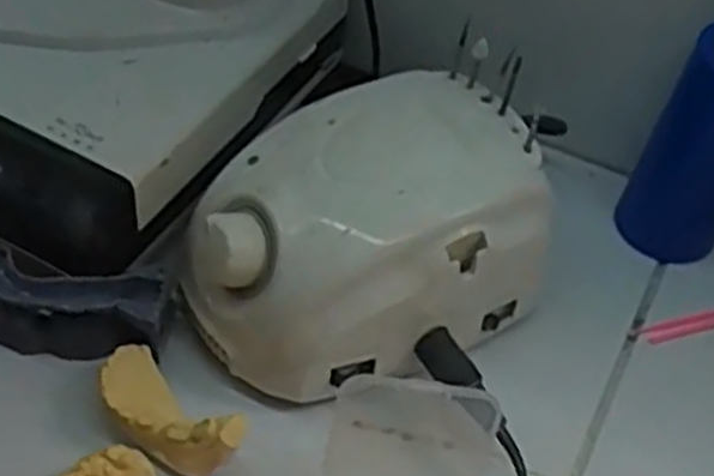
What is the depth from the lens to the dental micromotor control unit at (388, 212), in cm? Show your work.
Edges: (184, 297), (547, 175)
Real size across the view: about 15.7 cm
Size in pixels = sqrt((547 - 184)^2 + (297 - 175)^2) = 383 px
Focal length: about 940 px
Depth = focal length * real size / size in pixels = 940 * 15.7 / 383 = 38.5 cm
